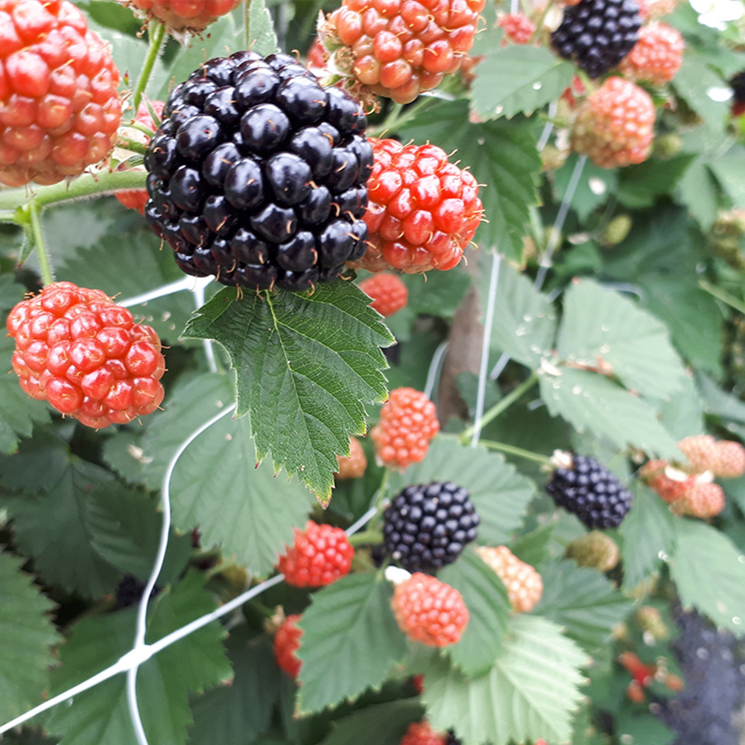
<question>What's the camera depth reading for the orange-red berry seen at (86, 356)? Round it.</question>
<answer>9 centimetres.</answer>
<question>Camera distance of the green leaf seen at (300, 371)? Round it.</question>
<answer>9 centimetres.</answer>
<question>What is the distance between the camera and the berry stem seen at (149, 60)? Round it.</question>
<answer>9 centimetres.</answer>
